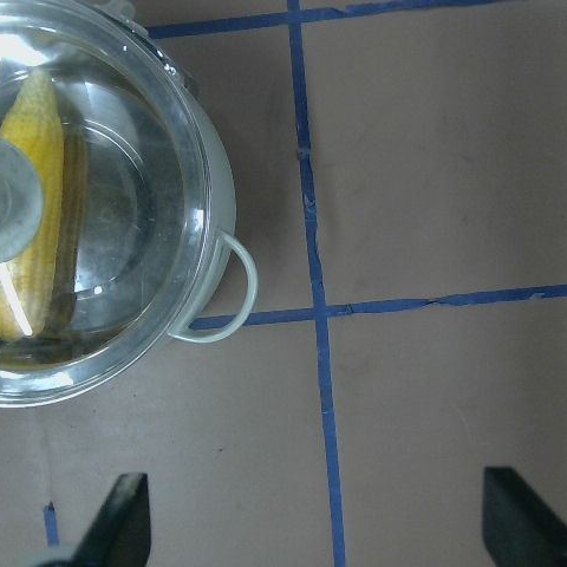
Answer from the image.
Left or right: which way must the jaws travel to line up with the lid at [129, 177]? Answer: left
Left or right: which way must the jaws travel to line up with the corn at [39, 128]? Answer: left
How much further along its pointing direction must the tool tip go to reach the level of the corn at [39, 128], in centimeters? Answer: around 20.8 centimeters
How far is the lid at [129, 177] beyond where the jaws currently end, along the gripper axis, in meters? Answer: around 0.216 meters
